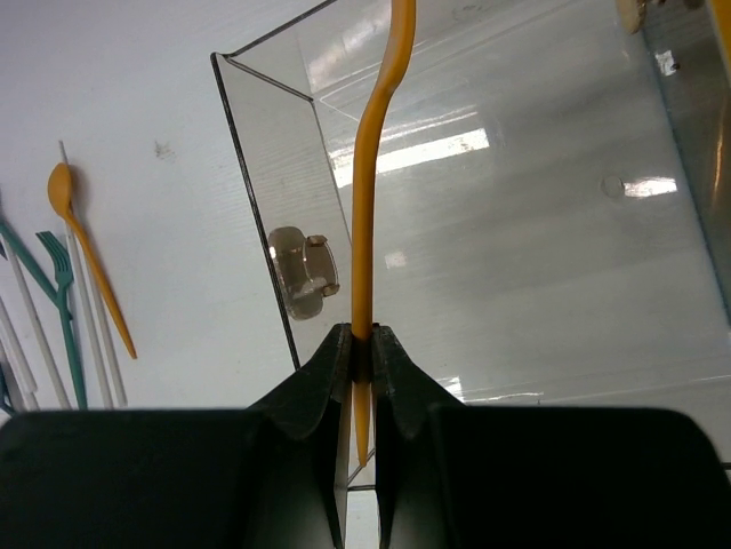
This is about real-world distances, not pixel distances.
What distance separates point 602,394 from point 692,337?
0.054m

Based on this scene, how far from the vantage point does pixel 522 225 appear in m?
0.257

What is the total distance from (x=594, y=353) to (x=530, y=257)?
6.4 cm

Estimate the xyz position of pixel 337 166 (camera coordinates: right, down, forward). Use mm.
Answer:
(-16, -69, 294)

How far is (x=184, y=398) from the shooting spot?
1.177ft

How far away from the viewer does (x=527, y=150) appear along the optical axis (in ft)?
0.828

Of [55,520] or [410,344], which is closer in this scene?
[55,520]

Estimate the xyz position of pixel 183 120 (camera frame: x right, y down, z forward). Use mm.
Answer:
(-133, -114, 335)

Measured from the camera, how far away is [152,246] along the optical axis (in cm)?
35.6

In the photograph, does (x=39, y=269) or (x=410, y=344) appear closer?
(x=410, y=344)

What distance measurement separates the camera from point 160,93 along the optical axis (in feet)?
1.115

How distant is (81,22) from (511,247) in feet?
1.249

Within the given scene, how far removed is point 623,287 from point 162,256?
0.319m

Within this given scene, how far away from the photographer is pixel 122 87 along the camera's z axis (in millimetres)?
353

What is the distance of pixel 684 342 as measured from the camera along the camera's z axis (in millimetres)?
233

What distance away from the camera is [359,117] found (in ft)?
0.938

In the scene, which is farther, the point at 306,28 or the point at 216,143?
the point at 216,143
